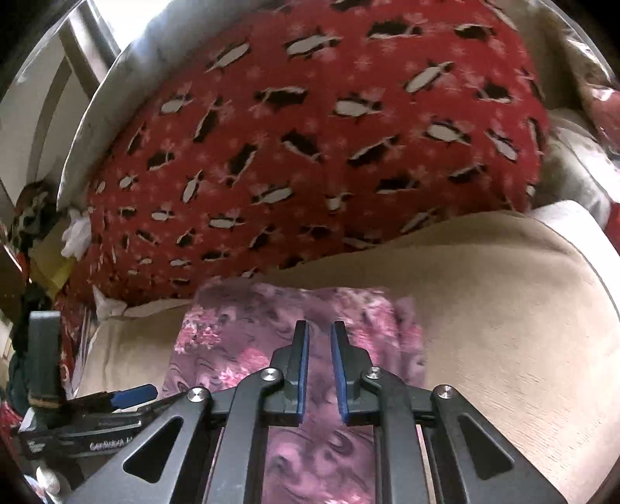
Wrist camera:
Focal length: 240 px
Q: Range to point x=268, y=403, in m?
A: ~0.066 metres
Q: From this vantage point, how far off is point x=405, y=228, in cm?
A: ~26.8 centimetres
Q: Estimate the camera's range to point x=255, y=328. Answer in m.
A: ~0.165 metres
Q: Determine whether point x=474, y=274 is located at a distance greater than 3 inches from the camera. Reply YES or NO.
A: YES
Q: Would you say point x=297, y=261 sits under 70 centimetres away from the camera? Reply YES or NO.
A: YES
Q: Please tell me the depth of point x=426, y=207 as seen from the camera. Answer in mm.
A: ~244 millimetres
